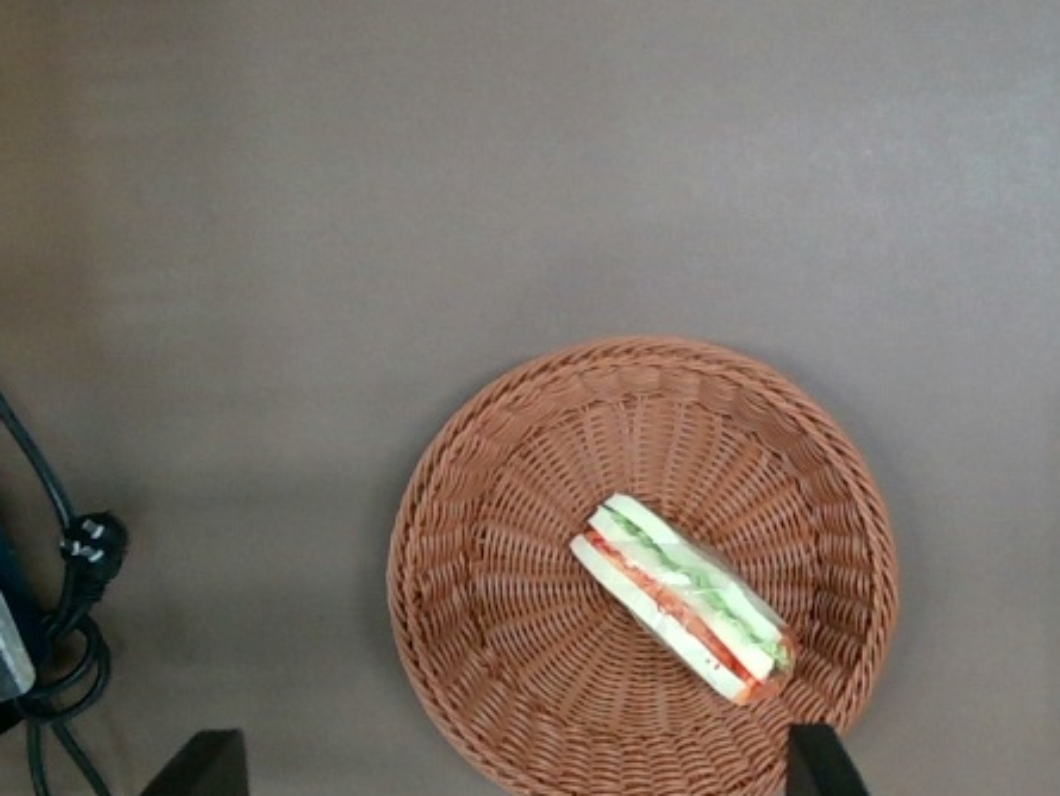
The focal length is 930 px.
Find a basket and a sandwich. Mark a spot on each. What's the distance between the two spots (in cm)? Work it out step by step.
Basket: pixel (518, 611), depth ≈ 57.8 cm
Sandwich: pixel (684, 597), depth ≈ 49.5 cm
Difference in the image plane ≈ 10.2 cm
Depth difference = 57.8 - 49.5 = 8.3 cm
Distance = sqrt(difference in the image plane^2 + depth difference^2) = sqrt(10.2^2 + 8.3^2) = 13.2 cm
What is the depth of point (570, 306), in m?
0.562
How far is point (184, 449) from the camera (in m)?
0.578
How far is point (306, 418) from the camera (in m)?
0.575
